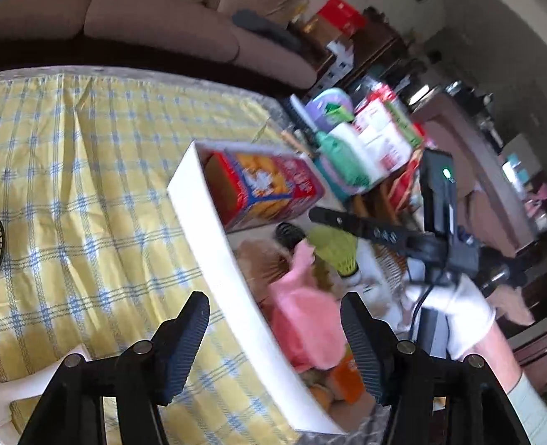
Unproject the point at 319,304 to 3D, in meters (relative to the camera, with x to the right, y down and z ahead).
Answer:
(0.041, 0.072, 0.216)

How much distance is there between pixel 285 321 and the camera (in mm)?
207

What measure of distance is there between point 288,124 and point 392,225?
1.540 ft

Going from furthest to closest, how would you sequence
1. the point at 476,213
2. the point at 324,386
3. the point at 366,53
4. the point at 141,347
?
the point at 366,53 > the point at 476,213 > the point at 324,386 > the point at 141,347

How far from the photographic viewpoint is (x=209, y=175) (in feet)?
0.815

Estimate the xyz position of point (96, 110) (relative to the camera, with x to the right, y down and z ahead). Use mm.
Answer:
(-230, -148, 253)

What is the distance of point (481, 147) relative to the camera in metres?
1.463

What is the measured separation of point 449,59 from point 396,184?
11.519 feet

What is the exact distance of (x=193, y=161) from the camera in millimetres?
219

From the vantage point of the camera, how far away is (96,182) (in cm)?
21.4

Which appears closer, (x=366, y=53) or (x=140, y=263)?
(x=140, y=263)

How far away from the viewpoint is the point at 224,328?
227mm

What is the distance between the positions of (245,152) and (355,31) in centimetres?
220.6

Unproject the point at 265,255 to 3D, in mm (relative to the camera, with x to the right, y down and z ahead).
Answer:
(-8, 36, 273)

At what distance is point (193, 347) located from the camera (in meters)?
0.093

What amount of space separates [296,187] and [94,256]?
23.0cm

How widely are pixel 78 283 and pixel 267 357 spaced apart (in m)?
0.168

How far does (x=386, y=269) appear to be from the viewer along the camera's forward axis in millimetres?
509

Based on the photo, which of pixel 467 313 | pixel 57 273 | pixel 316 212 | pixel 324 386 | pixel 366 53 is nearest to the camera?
pixel 57 273

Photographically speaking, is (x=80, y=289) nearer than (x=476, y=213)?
Yes

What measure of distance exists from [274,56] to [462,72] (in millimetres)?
3121

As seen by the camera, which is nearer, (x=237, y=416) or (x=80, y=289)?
(x=80, y=289)

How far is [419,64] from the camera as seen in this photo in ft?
8.086
